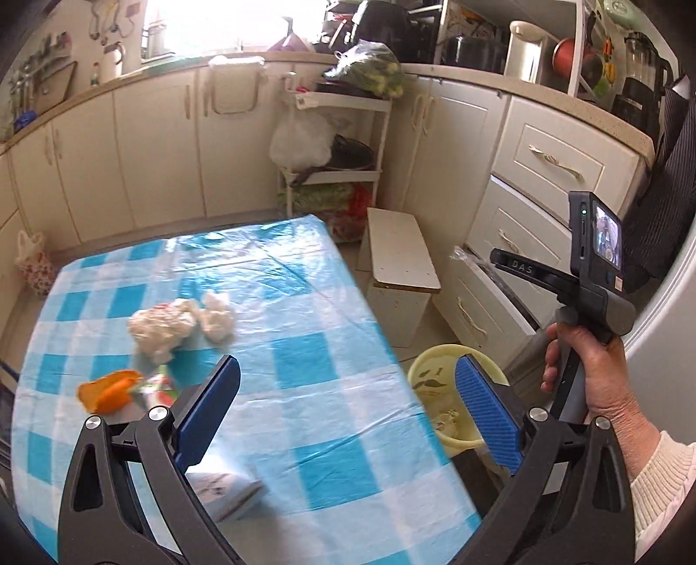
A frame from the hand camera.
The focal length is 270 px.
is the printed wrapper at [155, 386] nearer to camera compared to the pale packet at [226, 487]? No
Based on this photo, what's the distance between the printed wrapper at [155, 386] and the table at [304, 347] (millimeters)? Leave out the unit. 148
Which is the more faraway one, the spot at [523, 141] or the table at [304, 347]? spot at [523, 141]
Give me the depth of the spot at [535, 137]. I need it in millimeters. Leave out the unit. 402
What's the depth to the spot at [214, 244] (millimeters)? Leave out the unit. 356
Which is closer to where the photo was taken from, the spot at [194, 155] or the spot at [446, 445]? spot at [446, 445]
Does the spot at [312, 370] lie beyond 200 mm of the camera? Yes
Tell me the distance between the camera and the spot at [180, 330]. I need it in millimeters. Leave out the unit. 213
